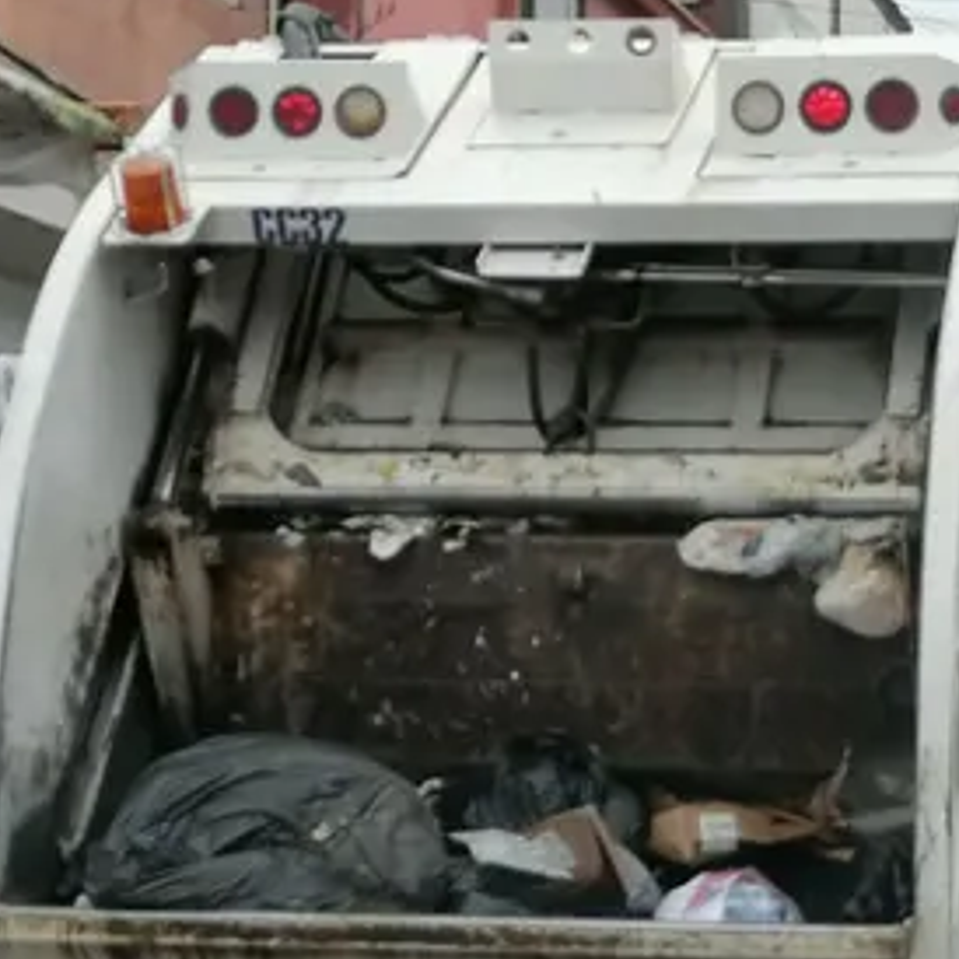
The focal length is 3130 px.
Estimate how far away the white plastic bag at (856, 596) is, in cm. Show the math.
Opposite edges: (862, 539), (863, 638)
Physical size ≈ 24.0 cm
Size in pixels = √((863 − 862)² + (638 − 539)²) = 99 px
Depth = focal length × physical size / size in pixels = 3130 × 24.0 / 99 = 758.8 cm
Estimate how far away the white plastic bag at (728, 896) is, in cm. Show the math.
Opposite edges: (654, 914), (802, 915)
Physical size ≈ 35.5 cm
Size in pixels = √((802 − 654)² + (915 − 914)²) = 148 px
Depth = focal length × physical size / size in pixels = 3130 × 35.5 / 148 = 750.8 cm
